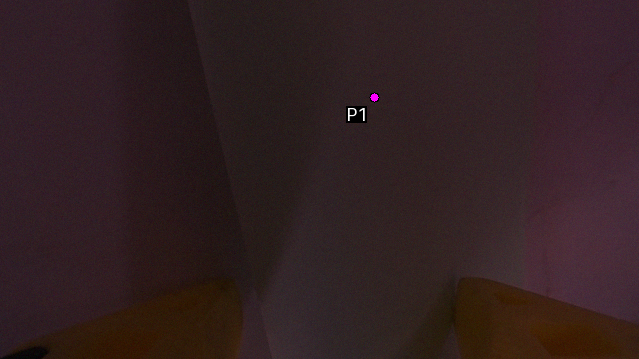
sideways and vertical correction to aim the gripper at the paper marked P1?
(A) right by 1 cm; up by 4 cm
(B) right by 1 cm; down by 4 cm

A

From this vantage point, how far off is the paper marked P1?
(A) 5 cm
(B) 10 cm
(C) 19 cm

B

